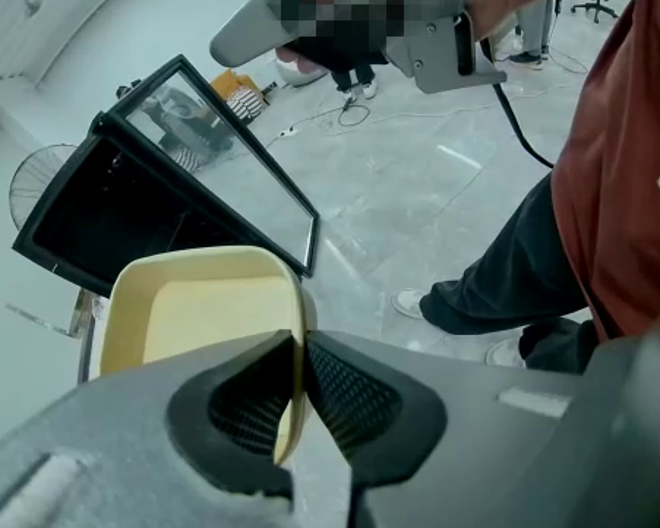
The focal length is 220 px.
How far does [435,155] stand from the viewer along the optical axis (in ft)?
3.75

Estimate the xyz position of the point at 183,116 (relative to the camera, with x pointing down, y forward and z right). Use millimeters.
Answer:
(-471, 512, -464)

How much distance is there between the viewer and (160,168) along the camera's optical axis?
0.46 meters

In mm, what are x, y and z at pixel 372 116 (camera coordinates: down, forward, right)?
(-1152, 1520, 375)

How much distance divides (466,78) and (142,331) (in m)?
0.30

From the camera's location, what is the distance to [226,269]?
14.2 centimetres

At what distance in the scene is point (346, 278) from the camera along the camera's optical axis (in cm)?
108.5

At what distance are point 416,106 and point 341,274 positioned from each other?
1.37 meters

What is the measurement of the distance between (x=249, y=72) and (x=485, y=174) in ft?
11.61

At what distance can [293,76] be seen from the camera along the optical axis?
2267 mm

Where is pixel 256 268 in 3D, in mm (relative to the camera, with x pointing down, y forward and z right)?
(4, 139, -47)

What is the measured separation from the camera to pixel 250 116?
2501 millimetres

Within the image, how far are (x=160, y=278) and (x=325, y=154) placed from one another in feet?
5.39

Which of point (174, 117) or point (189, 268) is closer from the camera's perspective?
point (189, 268)

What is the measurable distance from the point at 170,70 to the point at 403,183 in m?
1.18

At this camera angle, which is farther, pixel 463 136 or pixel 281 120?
pixel 281 120

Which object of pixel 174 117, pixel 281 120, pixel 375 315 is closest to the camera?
pixel 174 117

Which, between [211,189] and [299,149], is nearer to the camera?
[211,189]

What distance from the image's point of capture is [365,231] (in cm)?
114.4

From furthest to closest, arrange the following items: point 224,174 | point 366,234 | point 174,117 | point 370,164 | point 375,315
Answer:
point 370,164 > point 366,234 > point 375,315 > point 224,174 > point 174,117

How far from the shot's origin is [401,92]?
149.5 cm

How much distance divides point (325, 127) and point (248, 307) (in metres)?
1.98

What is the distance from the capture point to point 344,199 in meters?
1.29
